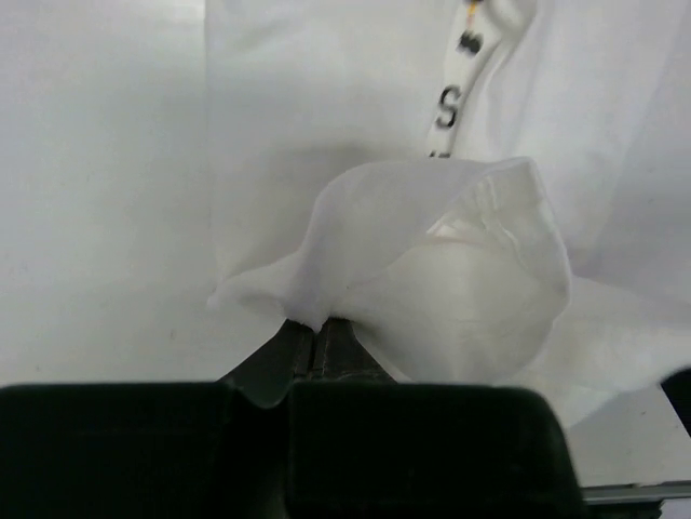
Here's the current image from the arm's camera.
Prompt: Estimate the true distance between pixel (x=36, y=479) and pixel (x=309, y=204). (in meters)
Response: Best guess: 0.237 meters.

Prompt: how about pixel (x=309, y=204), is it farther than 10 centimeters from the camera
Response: Yep

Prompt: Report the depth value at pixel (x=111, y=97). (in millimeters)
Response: 221 millimeters.

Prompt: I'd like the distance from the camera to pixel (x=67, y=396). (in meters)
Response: Close to 0.034 meters.

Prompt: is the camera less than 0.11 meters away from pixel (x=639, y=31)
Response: Nope

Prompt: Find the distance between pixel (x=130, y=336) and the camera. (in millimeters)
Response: Roughly 291 millimeters.

